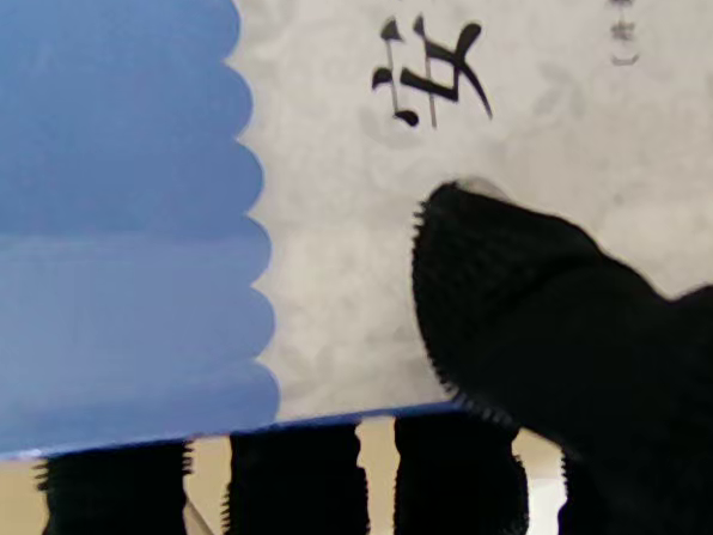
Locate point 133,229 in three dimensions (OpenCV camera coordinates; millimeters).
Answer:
(-27, -5, 91)

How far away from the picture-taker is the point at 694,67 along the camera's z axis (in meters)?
0.087

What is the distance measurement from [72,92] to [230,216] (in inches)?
0.94

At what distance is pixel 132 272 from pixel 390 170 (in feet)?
0.115

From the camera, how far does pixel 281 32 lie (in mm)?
92

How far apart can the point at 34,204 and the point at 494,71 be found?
0.201 feet

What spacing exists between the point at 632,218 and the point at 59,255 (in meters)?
0.075

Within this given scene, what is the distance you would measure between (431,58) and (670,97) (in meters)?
0.034

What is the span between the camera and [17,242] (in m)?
0.091

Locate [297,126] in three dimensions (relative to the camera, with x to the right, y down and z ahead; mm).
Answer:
(-7, -19, 92)

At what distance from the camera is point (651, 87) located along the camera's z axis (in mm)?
88

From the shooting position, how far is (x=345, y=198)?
0.299 ft

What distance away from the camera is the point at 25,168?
0.092 metres

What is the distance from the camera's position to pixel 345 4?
93mm

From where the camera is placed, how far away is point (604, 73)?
89mm

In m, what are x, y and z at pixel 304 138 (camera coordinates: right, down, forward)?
(-0.006, -0.017, 0.092)

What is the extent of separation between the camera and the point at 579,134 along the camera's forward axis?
8.9cm
